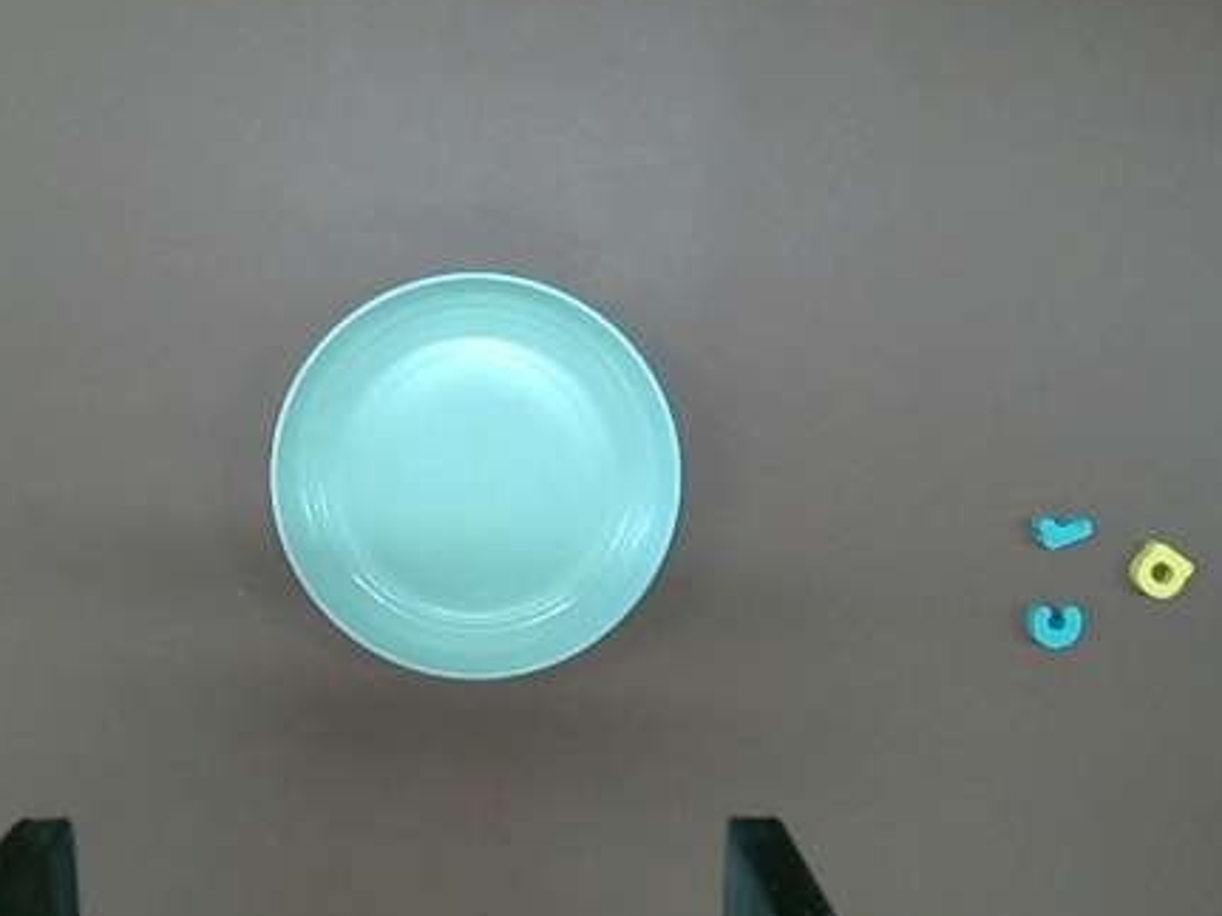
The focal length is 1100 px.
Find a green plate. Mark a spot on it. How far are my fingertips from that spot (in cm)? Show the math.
Where the fingertips would meet: pixel (404, 841), depth ≈ 16.4 cm
Green plate: pixel (472, 472), depth ≈ 54.9 cm
Forward = object depth - fingertip depth = 54.9 - 16.4 = 38.5 cm
Right of the fingertips ≈ 1.0 cm
Down from the fingertips ≈ -3.9 cm
Distance = √(forward² + right² + down²) = √(38.5² + 1.0² + (-3.9)²) = 38.7 cm
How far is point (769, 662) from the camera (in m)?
0.561
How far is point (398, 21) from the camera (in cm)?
54.0
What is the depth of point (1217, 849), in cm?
56.5
